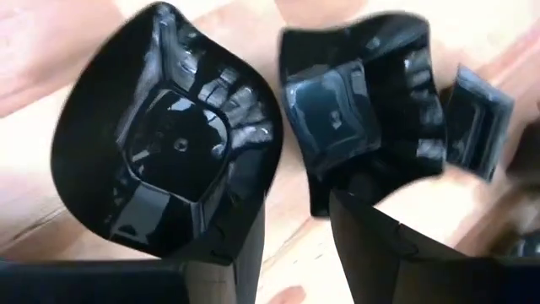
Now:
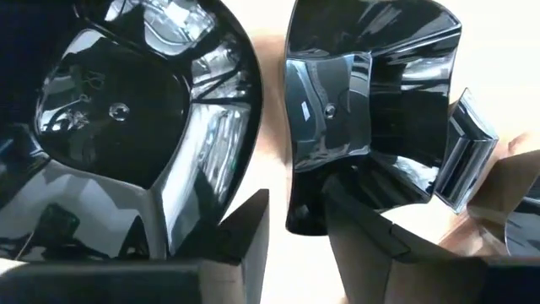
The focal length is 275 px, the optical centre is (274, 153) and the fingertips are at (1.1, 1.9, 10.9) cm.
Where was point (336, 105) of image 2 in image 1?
[339, 110]
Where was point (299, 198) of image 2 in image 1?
[317, 190]
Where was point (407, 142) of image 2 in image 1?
[412, 127]
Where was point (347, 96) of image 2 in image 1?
[347, 100]
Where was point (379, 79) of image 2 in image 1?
[373, 79]
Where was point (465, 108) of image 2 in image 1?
[465, 83]
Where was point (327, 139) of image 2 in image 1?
[337, 140]
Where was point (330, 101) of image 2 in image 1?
[333, 108]
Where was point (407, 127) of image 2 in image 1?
[409, 114]
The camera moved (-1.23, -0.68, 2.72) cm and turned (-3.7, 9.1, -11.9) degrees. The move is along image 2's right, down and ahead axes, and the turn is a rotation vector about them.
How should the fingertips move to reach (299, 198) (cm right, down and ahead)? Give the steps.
Same point in image 1: (317, 190)
Lens distortion: small
With the camera's turn undone = (317, 190) rotated by (3.7, -9.1, 11.9) degrees = (267, 175)
Shift in x = 267 − 299 = -32 px
Pixels from centre = 267 − 274 = -7 px
Depth = (focal length × move right − pixels from centre × move ahead) / shift = (275 × (-1.23) − (-7) × 2.72) / (-32) = (-338.25 − (-19.04)) / (-32) = -319.21 / (-32) = 10.0 cm
Right of the camera = (x − centre x) × depth / focal length = (299 − 274) × 10.0 / 275 = 0.9 cm
Down from the camera = (y − centre y) × depth / focal length = (198 − 153) × 10.0 / 275 = 1.6 cm
From the fingertips = (right, down, depth) − fingertips = (0.9, 1.6, 10.0) − (1.1, 1.9, 10.9) = (-0.2, -0.3, -0.9) cm
Is that point where the fingertips would close? yes
